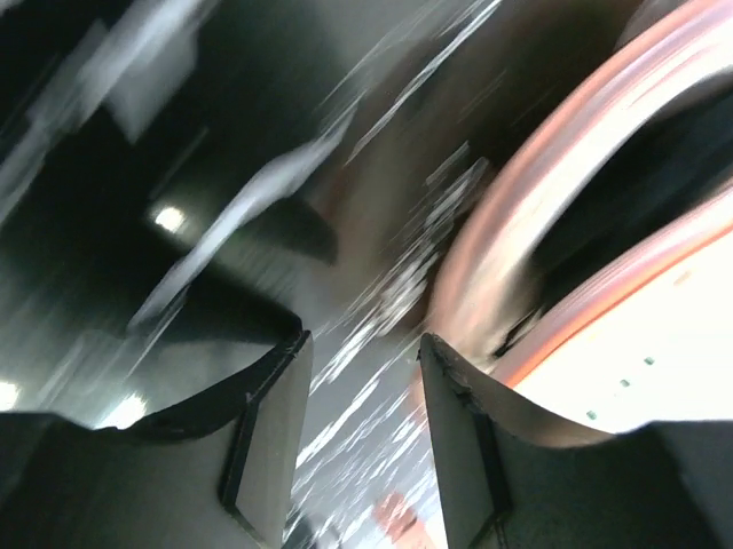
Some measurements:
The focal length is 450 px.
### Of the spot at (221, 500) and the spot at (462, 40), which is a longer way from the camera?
spot at (462, 40)

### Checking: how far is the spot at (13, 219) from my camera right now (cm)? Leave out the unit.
7.2

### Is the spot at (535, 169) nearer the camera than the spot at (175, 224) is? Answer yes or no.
No.

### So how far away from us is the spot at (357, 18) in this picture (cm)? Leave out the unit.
8.8

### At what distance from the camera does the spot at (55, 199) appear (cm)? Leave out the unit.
7.4

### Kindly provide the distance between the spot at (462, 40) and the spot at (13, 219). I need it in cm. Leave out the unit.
10.2

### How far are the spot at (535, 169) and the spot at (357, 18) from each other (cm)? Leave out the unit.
7.1

